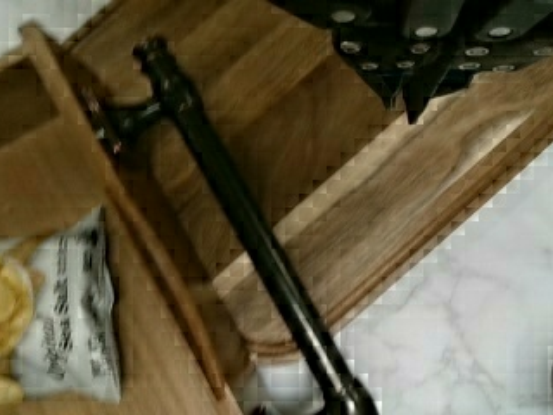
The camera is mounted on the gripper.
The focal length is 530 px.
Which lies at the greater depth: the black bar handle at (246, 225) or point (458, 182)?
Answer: point (458, 182)
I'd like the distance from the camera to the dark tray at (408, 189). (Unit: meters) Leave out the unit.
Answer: 0.393
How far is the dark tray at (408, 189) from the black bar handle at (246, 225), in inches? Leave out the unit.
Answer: 5.3
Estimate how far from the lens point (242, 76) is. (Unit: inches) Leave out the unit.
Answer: 16.3
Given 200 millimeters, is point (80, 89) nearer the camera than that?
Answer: No
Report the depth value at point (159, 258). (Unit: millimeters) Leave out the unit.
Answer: 317
